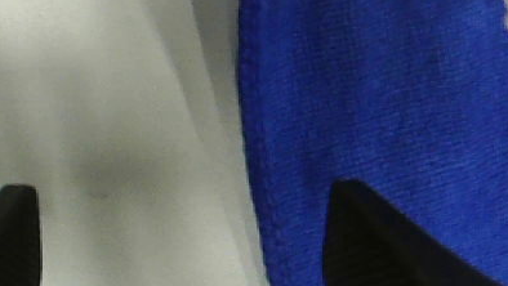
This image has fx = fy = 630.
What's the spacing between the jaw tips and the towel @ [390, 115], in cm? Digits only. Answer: 5.5
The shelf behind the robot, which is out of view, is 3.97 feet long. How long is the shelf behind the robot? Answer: The shelf behind the robot is 3.97 feet long.
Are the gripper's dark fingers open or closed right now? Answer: Open, with fingers apart
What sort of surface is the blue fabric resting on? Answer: A pale, plain surface
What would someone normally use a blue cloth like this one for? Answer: A cloth like this is normally used for wiping or drying things.
